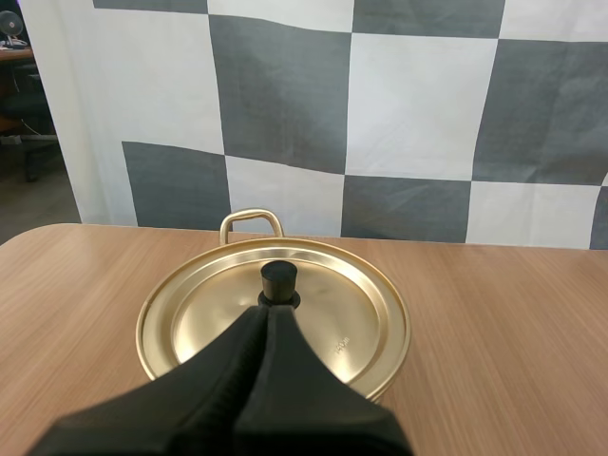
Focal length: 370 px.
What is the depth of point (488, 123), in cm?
42.7
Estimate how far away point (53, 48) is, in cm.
45.0
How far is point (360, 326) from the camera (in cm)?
23.8
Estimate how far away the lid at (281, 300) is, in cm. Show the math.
True size ≈ 17.1 cm
Opposite edges: (154, 289), (407, 312)
Apparent size = √((407 − 154)² + (312 − 289)²) = 254 px
Distance = focal length × true size / apparent size = 370 × 17.1 / 254 = 24.9 cm
